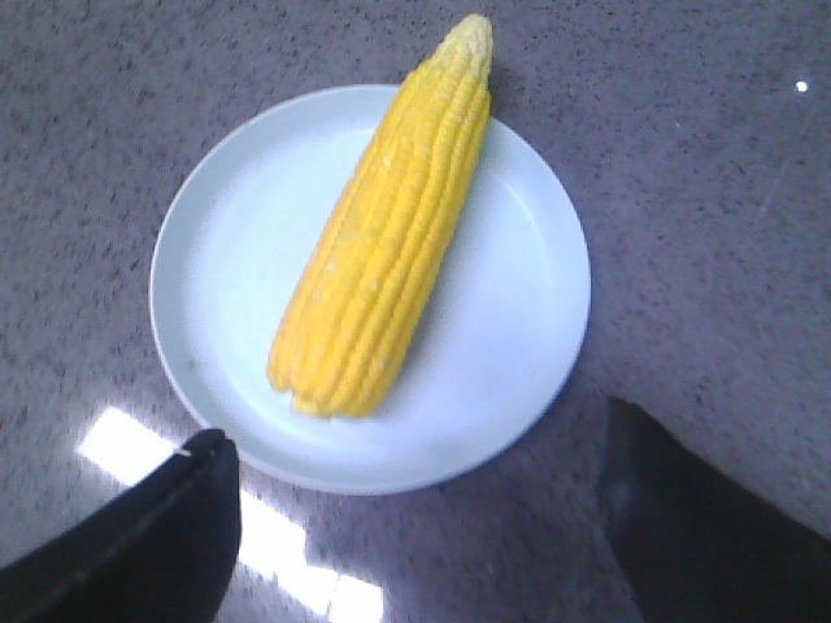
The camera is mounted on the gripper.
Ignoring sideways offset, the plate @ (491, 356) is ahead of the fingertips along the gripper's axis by 152 millimeters.
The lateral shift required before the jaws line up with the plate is 30 millimeters to the right.
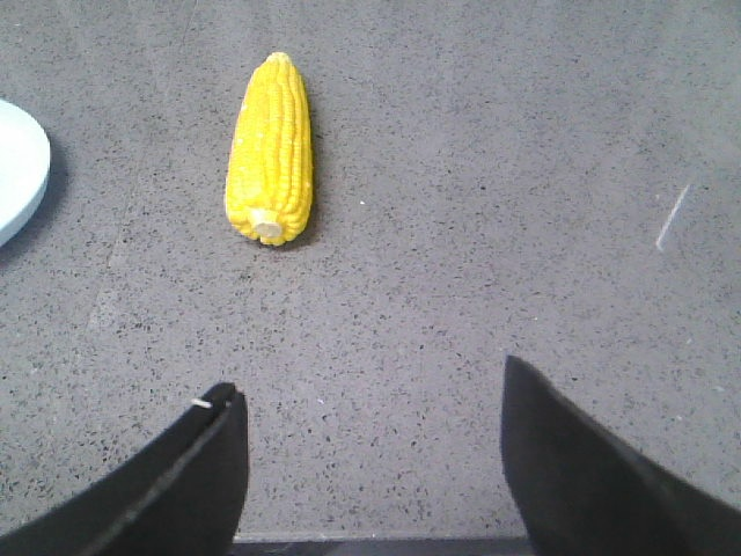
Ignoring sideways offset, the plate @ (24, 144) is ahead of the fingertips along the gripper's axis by 302 millimeters.
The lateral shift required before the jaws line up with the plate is 242 millimeters to the left.
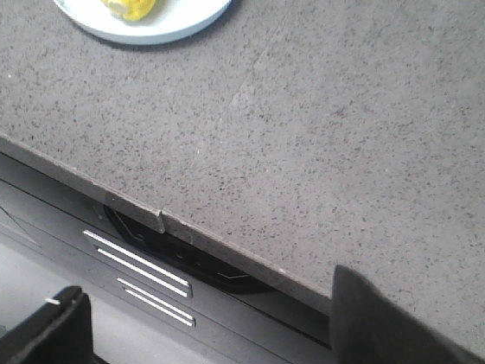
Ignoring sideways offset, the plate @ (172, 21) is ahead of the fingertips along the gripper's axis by 316 millimeters.
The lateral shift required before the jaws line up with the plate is 35 millimeters to the left.
